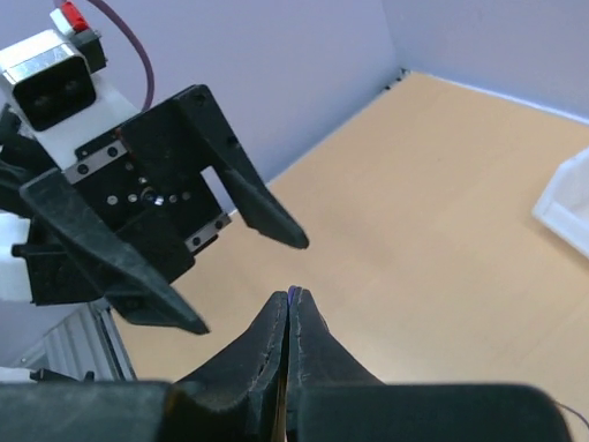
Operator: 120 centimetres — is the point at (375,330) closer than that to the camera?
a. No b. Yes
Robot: b.
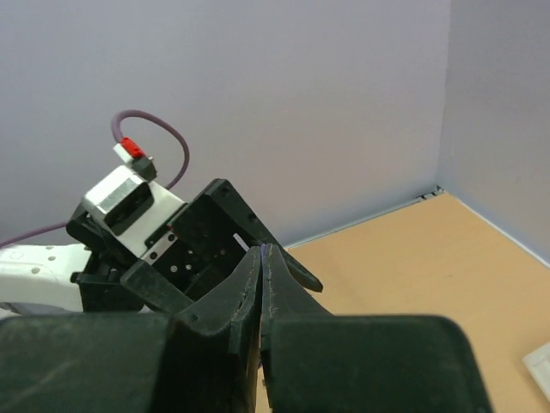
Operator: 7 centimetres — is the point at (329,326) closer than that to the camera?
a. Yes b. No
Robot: a.
